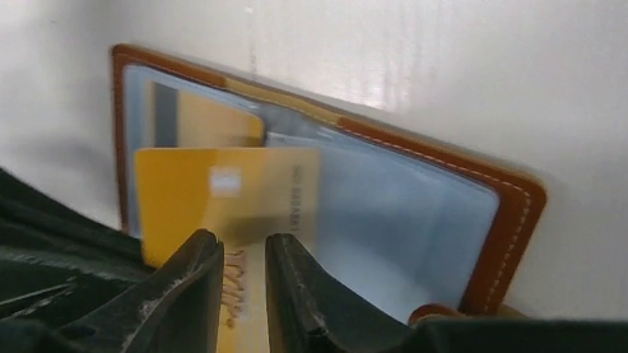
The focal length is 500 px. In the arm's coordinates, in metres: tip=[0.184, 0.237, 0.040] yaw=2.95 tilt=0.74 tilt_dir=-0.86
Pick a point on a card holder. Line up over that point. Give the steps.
Card holder: pixel (428, 223)
Spot straight below the gripper: (255, 232)
Offset right in the image: about 0.045 m
Offset up in the image: about 0.010 m
Image right, in the arm's axes = (cos(yaw), sin(yaw)) = (cos(2.95), sin(2.95)) = (-0.982, 0.190)
Image up, in the arm's axes = (-sin(yaw), cos(yaw)) = (-0.190, -0.982)
Move = offset right * image right + offset up * image up = 0.045 * (-0.982, 0.190) + 0.010 * (-0.190, -0.982) = (-0.046, -0.001) m
Target = tip + move = (0.184, 0.237) + (-0.046, -0.001) = (0.138, 0.236) m
Distance to move = sqrt((-0.046)^2 + (-0.001)^2) = 0.046 m
Lined up already (within 0.02 m)? 0.046 >= 0.02, so no
